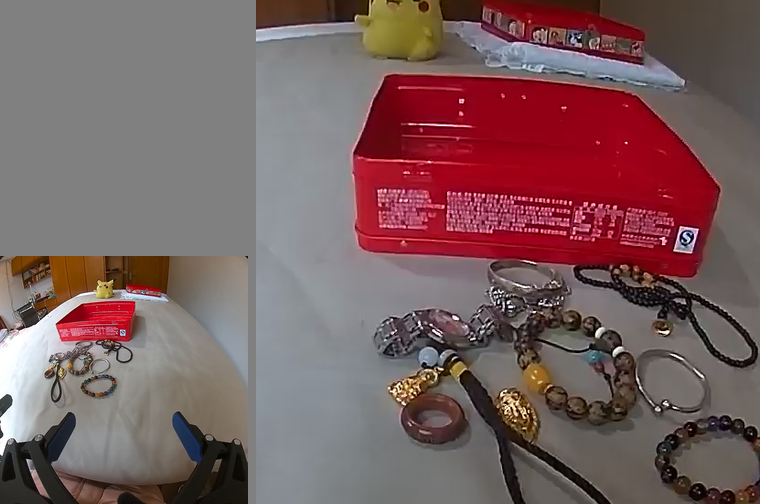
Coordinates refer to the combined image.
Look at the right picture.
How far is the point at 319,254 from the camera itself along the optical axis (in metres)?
0.357

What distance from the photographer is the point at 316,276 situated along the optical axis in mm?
334

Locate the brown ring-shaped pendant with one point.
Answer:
[436,421]

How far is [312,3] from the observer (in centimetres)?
206.3

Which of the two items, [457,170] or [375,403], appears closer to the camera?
[375,403]

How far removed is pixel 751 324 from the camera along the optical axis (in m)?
0.356

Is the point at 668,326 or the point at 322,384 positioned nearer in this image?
the point at 322,384

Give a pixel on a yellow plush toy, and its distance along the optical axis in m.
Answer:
[404, 14], 0.821 m

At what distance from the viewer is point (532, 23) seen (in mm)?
901

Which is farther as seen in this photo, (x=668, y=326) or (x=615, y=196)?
(x=615, y=196)

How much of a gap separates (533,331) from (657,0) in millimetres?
2301

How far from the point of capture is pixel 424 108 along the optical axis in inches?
21.43

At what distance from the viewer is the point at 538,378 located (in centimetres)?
27.0

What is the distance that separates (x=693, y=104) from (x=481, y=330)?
27.97 inches

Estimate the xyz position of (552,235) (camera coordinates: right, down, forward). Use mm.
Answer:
(29, -11, 371)

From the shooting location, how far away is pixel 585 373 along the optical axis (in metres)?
0.291

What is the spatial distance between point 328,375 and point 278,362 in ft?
0.096

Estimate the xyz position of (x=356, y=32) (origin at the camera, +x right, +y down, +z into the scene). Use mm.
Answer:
(-287, -484, 1118)

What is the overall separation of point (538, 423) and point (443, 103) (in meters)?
0.374
